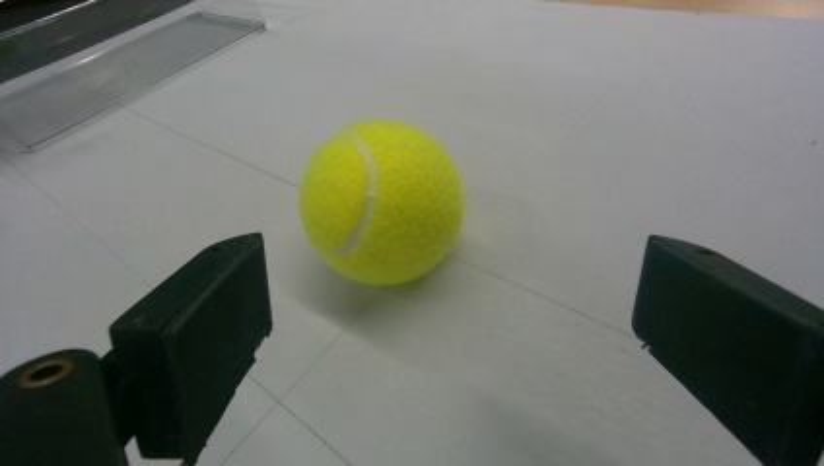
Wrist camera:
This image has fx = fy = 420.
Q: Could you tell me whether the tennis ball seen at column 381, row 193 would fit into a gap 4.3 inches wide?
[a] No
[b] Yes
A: b
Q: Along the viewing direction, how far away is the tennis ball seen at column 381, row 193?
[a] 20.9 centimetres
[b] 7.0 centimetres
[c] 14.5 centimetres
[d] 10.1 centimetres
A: c
